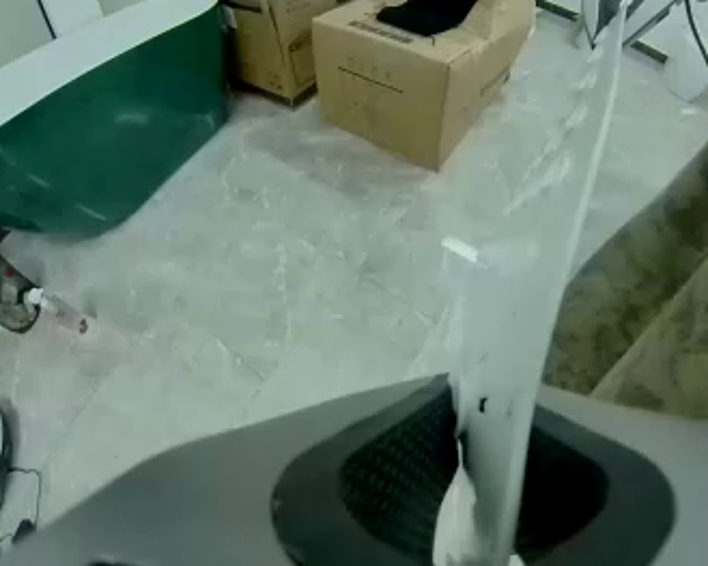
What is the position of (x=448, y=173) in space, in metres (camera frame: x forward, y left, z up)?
(1.379, -0.414, 0.495)

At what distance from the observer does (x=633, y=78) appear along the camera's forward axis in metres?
1.788

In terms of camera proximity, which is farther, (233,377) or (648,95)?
(648,95)

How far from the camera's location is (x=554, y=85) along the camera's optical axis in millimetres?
1657

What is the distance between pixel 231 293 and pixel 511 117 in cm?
164.3

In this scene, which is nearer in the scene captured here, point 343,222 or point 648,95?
point 343,222

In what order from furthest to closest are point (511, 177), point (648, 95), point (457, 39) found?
point (648, 95)
point (511, 177)
point (457, 39)

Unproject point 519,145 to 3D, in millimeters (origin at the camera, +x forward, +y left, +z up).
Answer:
(1423, -832, 703)

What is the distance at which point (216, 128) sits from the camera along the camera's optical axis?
5.240ft

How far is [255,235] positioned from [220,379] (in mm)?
535

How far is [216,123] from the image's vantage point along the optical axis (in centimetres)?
158.5

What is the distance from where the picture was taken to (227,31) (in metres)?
1.432

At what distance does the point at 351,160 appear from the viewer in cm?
145.7

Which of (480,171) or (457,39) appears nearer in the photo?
(457,39)

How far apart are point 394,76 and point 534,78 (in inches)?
53.15

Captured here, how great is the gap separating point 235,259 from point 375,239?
20.90 inches

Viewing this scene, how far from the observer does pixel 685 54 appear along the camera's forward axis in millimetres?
1474

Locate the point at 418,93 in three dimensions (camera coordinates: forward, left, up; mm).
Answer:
(1107, -216, 726)

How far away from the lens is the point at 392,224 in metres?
1.285

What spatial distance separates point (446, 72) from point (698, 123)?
2638 millimetres

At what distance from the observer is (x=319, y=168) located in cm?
144.7

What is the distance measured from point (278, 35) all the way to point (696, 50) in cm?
351.1

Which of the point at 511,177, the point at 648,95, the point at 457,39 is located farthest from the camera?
the point at 648,95
